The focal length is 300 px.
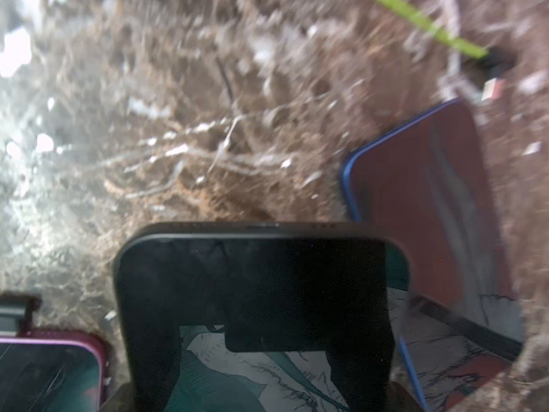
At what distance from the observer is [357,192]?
0.137 metres

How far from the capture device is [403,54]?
141mm

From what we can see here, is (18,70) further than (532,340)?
No

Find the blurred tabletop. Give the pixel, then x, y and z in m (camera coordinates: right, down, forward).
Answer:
(60,134), at (-0.078, -0.024, 0.107)

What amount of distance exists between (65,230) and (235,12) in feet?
0.333

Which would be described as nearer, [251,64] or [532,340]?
[251,64]

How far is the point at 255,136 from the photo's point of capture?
12.8 cm

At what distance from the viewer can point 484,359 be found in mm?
175

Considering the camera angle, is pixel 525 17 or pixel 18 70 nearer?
pixel 18 70

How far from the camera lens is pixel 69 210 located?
0.366ft

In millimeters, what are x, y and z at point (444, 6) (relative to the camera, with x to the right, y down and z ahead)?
(74, -81, 143)

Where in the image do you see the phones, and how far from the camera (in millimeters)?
[248,284], 66 millimeters

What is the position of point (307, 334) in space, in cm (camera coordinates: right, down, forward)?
(0.8, 2.9, 7.1)

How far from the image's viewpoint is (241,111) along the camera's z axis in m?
0.125

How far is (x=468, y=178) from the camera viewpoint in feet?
0.503

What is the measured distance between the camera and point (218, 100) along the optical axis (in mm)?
121

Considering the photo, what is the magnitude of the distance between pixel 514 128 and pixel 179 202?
17.0 centimetres

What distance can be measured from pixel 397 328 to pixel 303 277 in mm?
26

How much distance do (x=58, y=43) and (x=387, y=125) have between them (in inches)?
5.25
